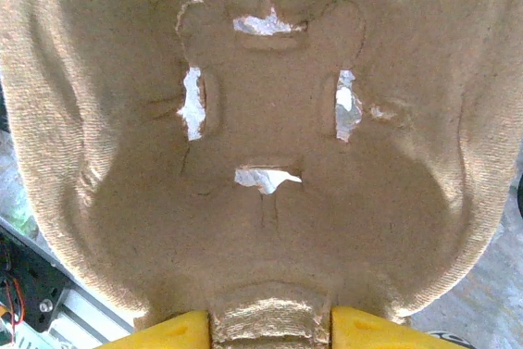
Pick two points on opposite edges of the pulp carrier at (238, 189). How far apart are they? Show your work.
Actual size ≈ 10.2 cm
Endpoints: (27, 189), (507, 189)
Size in the image = 507 - 27 = 480 px
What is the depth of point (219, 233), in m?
0.099
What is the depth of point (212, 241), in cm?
9.8
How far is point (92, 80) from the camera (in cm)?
7.8
